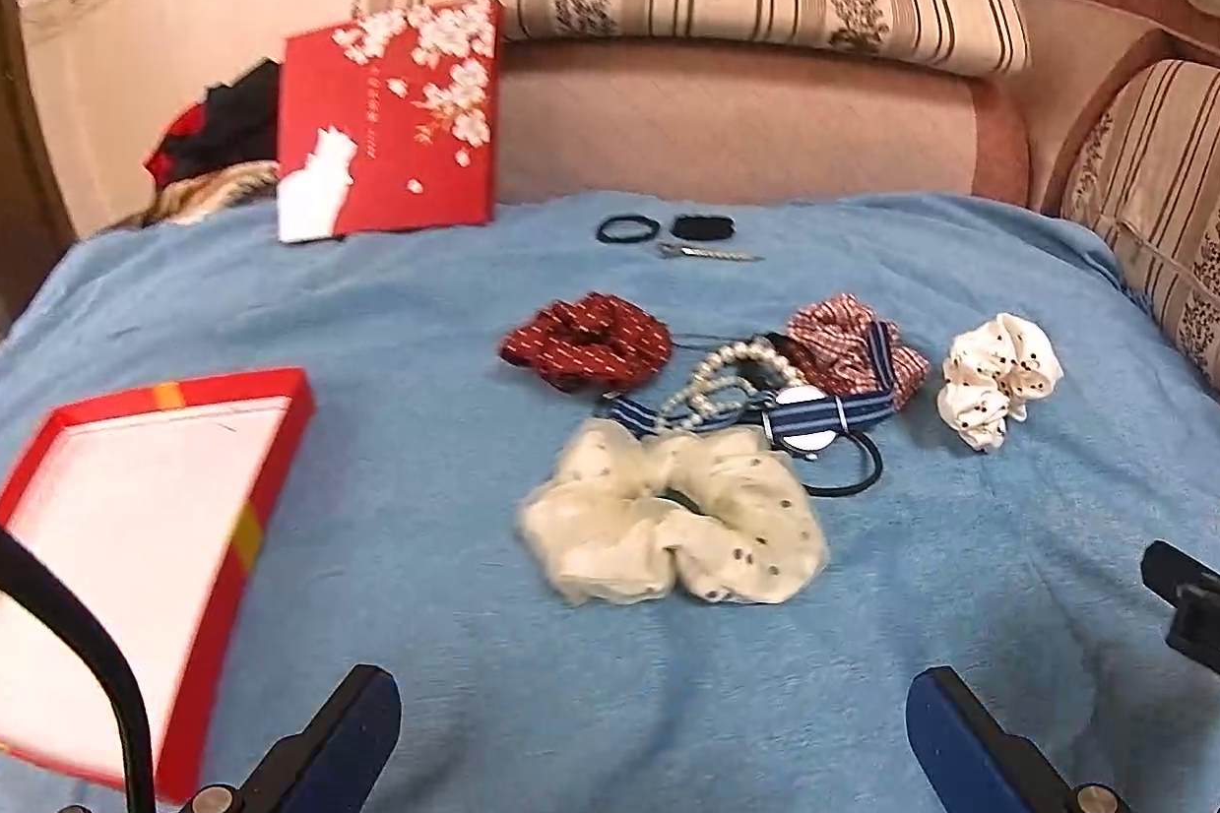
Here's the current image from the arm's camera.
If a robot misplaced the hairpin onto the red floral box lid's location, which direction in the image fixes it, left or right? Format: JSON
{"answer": "right"}
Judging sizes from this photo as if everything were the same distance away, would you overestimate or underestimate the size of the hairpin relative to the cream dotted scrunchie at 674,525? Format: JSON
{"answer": "underestimate"}
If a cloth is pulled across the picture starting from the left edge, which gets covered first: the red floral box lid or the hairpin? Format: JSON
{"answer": "the red floral box lid"}
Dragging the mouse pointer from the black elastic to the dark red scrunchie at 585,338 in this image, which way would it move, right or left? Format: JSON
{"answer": "left"}
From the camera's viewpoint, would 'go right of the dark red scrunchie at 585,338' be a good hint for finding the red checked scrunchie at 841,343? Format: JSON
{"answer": "yes"}
